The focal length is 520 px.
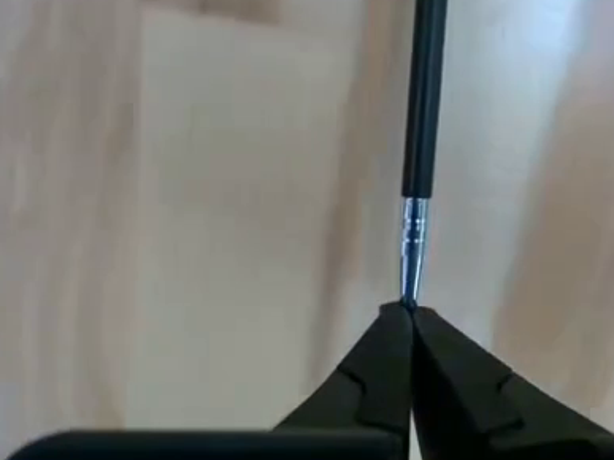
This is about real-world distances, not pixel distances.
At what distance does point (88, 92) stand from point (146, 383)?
0.238 ft

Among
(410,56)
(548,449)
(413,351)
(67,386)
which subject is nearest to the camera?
(548,449)

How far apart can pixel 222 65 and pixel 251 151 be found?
1.9 centimetres

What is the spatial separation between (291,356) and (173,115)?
0.210 feet

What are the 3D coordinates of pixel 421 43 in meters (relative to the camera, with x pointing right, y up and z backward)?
(0.023, 0.038, -0.103)

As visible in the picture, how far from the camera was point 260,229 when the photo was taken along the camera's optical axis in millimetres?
122

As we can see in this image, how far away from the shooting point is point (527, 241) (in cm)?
11.7

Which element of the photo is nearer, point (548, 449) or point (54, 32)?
point (548, 449)

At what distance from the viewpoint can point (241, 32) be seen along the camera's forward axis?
0.109m

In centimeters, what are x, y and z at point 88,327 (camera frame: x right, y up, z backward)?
(-5.4, -2.4, -13.4)

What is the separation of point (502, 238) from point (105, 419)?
113mm

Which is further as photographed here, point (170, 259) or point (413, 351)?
point (170, 259)

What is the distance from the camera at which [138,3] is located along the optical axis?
0.358 feet

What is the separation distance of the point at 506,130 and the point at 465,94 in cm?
1.2

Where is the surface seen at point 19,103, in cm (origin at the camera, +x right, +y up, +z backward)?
(-6.1, 2.7, -11.8)

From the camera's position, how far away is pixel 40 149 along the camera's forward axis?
121 mm

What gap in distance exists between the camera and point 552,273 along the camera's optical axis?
0.119 meters

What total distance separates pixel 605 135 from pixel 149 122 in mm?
100

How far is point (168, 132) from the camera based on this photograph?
0.117 m

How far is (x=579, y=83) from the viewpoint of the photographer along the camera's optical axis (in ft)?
0.347

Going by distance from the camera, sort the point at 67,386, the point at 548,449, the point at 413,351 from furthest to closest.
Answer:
1. the point at 67,386
2. the point at 413,351
3. the point at 548,449

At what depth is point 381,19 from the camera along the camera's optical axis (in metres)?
0.106

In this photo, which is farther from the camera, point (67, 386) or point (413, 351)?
point (67, 386)
